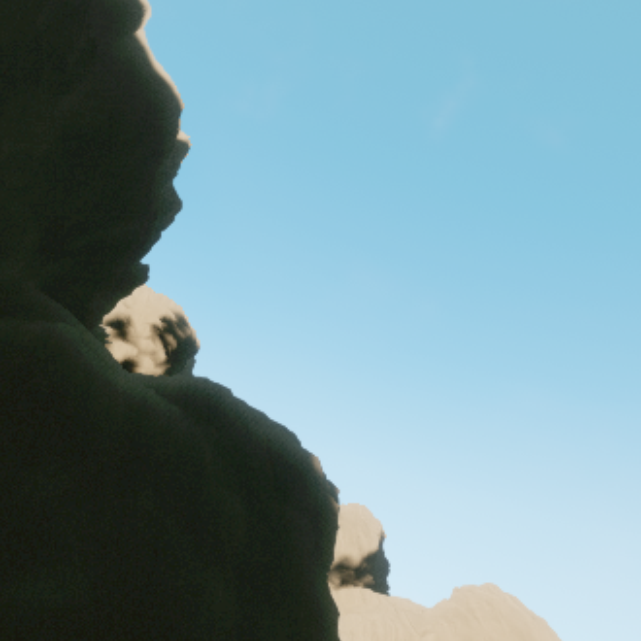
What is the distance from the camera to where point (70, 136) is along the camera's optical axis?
3225cm

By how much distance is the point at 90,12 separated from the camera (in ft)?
99.4

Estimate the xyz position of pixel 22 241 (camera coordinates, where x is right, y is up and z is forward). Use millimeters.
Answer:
(-14044, 3802, 28198)

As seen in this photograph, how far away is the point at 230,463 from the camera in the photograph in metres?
28.9

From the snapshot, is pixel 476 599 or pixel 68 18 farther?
pixel 476 599

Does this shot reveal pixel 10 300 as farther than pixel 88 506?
Yes

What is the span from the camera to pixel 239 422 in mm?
32344

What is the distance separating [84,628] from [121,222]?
902 inches

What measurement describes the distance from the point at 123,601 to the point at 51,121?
21844 mm

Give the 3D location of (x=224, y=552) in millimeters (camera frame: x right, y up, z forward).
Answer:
(-3708, -8370, 24632)

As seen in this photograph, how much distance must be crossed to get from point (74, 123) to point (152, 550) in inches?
897

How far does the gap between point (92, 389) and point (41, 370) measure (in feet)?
7.15

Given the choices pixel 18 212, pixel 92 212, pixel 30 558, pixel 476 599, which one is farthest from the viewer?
pixel 476 599

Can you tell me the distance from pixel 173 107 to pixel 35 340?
19.6m

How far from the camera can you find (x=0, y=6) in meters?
23.9

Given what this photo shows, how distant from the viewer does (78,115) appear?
108 ft

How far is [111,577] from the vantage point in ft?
71.4

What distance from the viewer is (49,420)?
78.8ft

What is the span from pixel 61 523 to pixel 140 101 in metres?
24.1

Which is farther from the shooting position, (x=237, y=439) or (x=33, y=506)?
(x=237, y=439)

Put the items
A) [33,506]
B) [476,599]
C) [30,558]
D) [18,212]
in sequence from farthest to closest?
[476,599]
[18,212]
[33,506]
[30,558]

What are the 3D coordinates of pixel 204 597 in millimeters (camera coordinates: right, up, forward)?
(-4035, -9108, 22612)

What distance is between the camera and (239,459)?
96.7 ft
